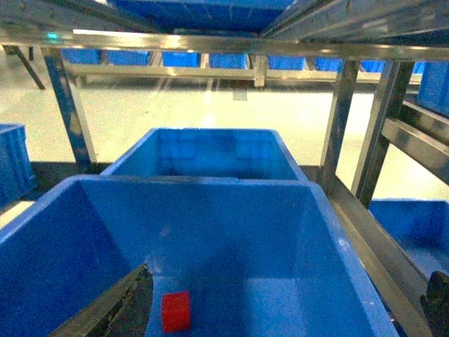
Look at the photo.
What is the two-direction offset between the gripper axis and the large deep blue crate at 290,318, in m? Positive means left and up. [-0.030, -0.303]
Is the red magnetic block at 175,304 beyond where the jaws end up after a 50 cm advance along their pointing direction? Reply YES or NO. NO.
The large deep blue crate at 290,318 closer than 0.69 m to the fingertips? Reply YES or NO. YES.
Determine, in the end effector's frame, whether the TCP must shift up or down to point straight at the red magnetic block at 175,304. down
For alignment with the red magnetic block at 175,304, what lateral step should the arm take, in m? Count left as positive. 0.124
